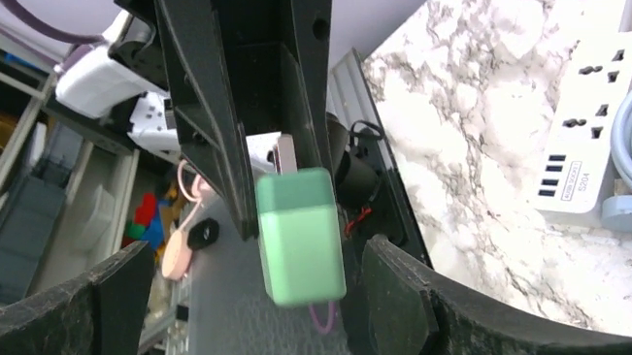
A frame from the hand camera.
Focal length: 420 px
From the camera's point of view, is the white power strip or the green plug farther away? white power strip
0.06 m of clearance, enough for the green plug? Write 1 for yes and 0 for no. 1
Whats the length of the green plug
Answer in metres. 0.05
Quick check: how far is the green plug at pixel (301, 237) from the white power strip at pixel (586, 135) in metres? 0.31
